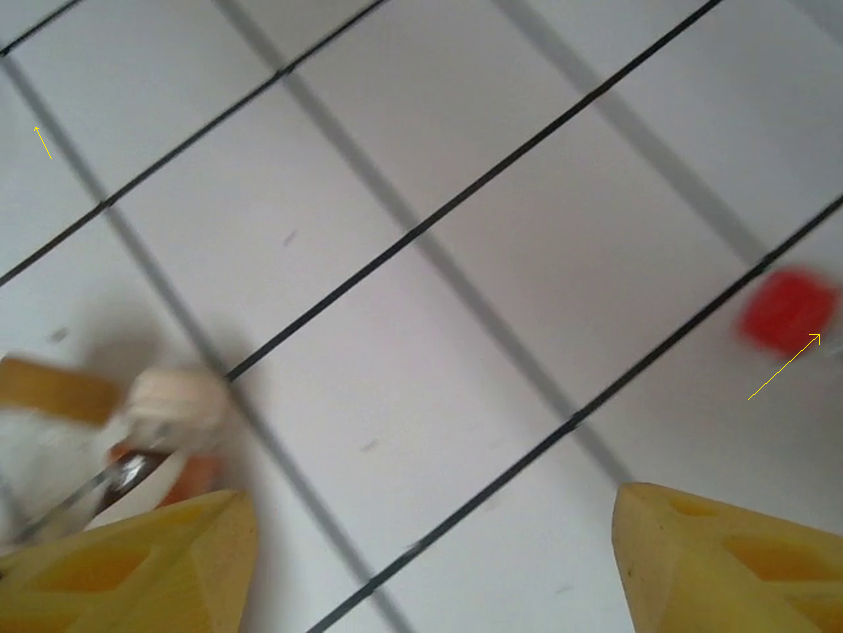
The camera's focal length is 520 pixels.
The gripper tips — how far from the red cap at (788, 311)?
About 15.1 cm
